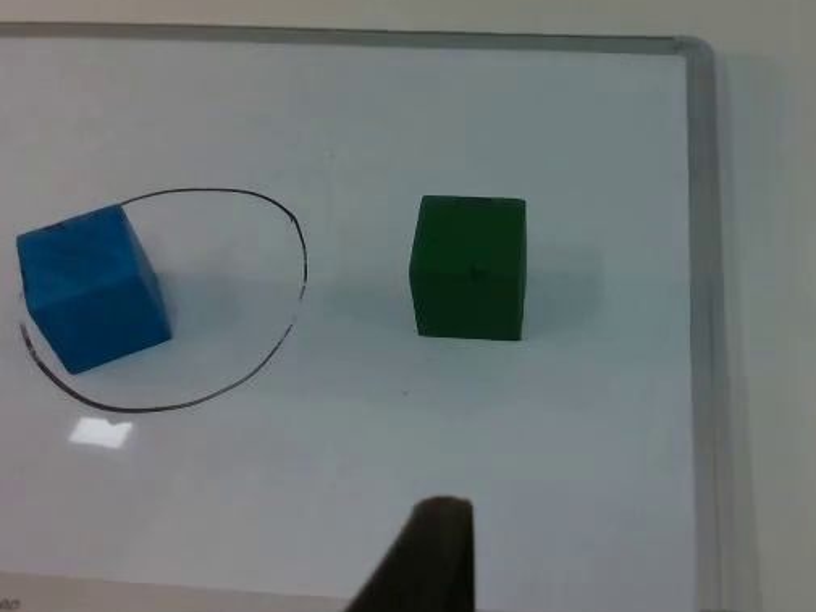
Looking at the green cube at x=471, y=268, how wide is it? Tell me briefly. Somewhere near 5.1cm.
Please estimate how far the green cube at x=471, y=268 lies from the blue cube at x=91, y=288. Tell me briefly. Roughly 16.4cm in a straight line.
